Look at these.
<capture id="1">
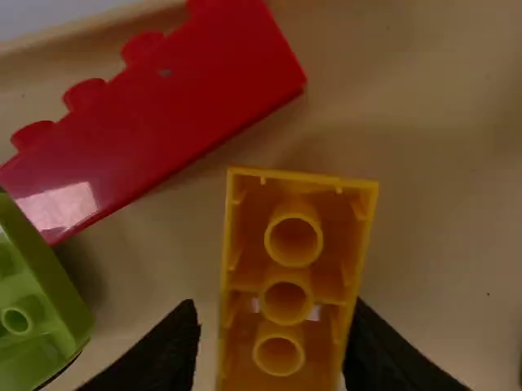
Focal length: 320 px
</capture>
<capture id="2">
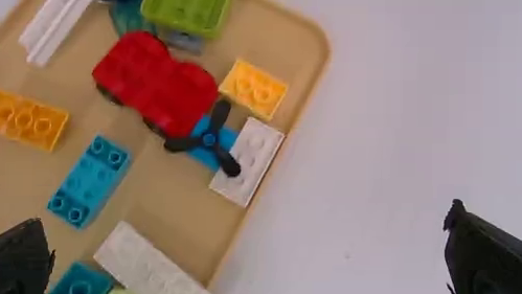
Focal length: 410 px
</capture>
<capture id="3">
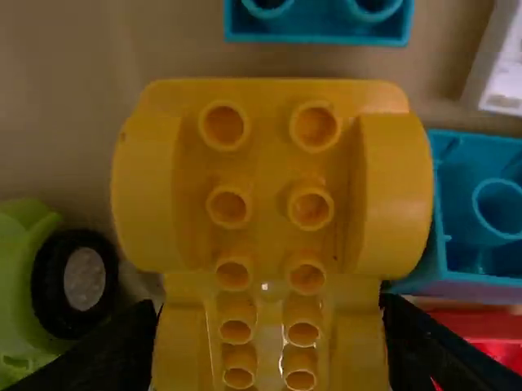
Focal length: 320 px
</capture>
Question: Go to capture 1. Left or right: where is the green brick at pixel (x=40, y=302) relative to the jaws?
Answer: left

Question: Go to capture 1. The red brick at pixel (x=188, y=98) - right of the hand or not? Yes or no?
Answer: no

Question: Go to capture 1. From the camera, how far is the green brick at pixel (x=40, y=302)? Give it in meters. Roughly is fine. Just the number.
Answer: 0.09

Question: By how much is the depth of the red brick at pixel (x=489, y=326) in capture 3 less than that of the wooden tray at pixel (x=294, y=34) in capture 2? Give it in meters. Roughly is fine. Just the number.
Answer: 0.28

